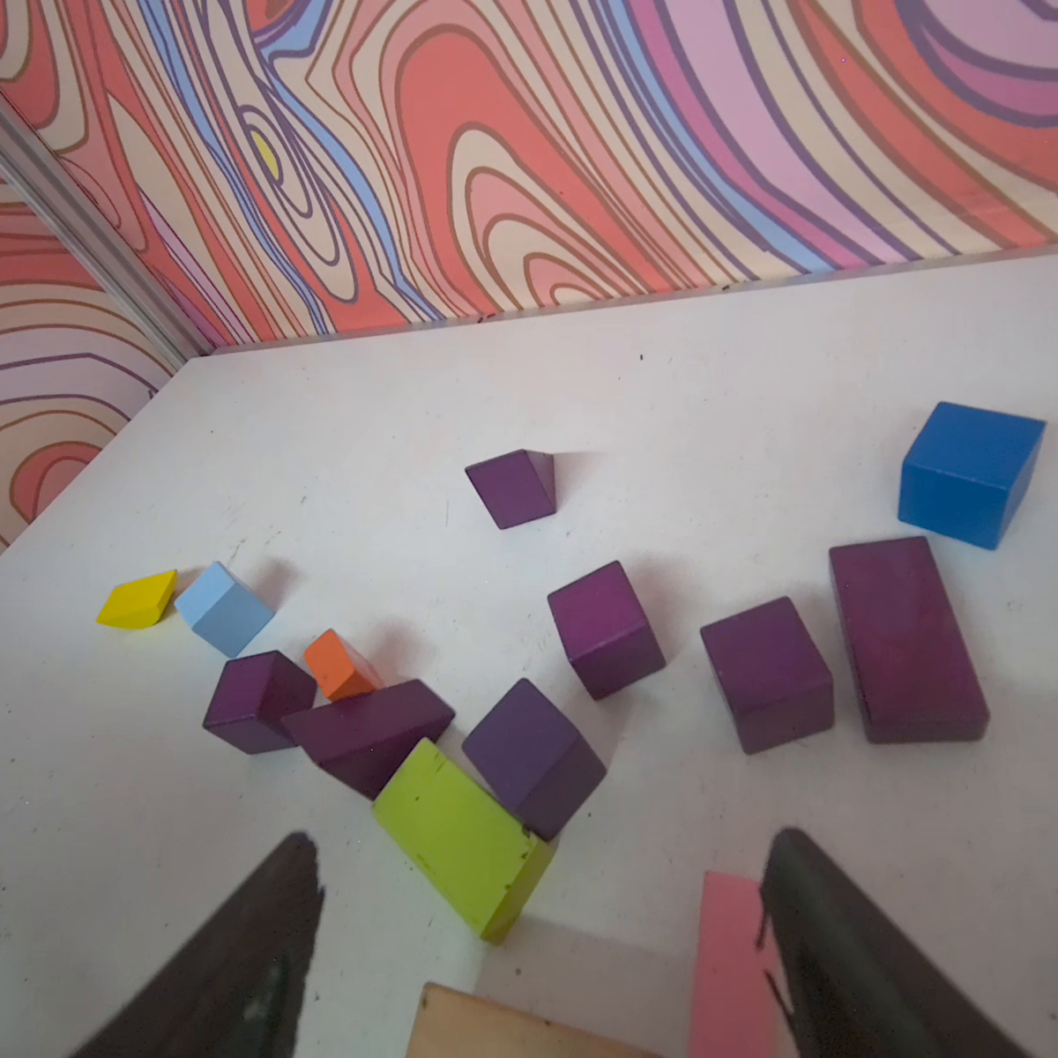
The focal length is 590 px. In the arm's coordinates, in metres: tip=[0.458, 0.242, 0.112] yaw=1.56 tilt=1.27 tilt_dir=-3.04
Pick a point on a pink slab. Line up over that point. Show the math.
Pink slab: at (729, 961)
Spot straight below the gripper: (670, 991)
Gap right in the image ≈ 0.020 m
Gap up in the image ≈ 0.000 m
Image right, in the arm's axes = (cos(yaw), sin(yaw)) = (cos(1.56), sin(1.56)) = (0.011, 1.000)
Image up, in the arm's axes = (-sin(yaw), cos(yaw)) = (-1.000, 0.011)
Move = gap right × image right + gap up × image up = 0.020 × (0.011, 1.000) + 0.000 × (-1.000, 0.011) = (0.000, 0.020) m
New position = tip + move = (0.458, 0.242) + (0.000, 0.020) = (0.458, 0.262) m
Length of the move = √(0.000² + 0.020²) = 0.02000 m
Lined up to begin with (within 0.02 m)? 0.02000 ≥ 0.02, so no
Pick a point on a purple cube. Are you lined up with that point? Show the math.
Purple cube: at (533, 755)
Spot straight below the gripper: (670, 991)
Gap right in the image ≈ -0.029 m
Gap up in the image ≈ 0.053 m
Image right, in the arm's axes = (cos(yaw), sin(yaw)) = (cos(1.56), sin(1.56)) = (0.011, 1.000)
Image up, in the arm's axes = (-sin(yaw), cos(yaw)) = (-1.000, 0.011)
Move = gap right × image right + gap up × image up = -0.029 × (0.011, 1.000) + 0.053 × (-1.000, 0.011) = (-0.053, -0.028) m
New position = tip + move = (0.458, 0.242) + (-0.053, -0.028) = (0.405, 0.214) m
Length of the move = √((-0.053)² + (-0.028)²) = 0.060 m
Lined up (within 0.02 m)? 0.060 ≥ 0.02, so no
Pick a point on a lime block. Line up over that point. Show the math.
Lime block: at (463, 838)
Spot straight below the gripper: (670, 991)
Gap right in the image ≈ -0.058 m
Gap up in the image ≈ 0.038 m
Image right, in the arm's axes = (cos(yaw), sin(yaw)) = (cos(1.56), sin(1.56)) = (0.011, 1.000)
Image up, in the arm's axes = (-sin(yaw), cos(yaw)) = (-1.000, 0.011)
Move = gap right × image right + gap up × image up = -0.058 × (0.011, 1.000) + 0.038 × (-1.000, 0.011) = (-0.039, -0.058) m
New position = tip + move = (0.458, 0.242) + (-0.039, -0.058) = (0.419, 0.184) m
Length of the move = √((-0.039)² + (-0.058)²) = 0.070 m
Lined up to begin with (within 0.02 m)? 0.070 ≥ 0.02, so no
